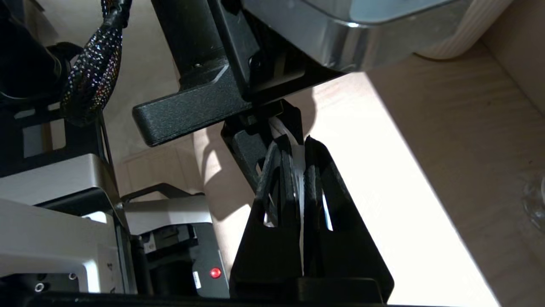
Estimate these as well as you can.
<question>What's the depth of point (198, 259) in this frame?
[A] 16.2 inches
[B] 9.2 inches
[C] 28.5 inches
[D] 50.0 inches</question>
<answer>C</answer>
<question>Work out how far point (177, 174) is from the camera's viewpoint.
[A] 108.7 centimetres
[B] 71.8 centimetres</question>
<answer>A</answer>
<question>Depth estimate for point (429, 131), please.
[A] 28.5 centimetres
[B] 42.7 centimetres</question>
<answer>A</answer>
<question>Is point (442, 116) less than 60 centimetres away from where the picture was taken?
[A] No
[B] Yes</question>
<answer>B</answer>
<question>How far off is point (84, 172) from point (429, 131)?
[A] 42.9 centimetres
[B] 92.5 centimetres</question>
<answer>A</answer>
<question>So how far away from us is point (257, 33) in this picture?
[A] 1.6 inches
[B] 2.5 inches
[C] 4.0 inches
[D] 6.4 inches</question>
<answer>C</answer>
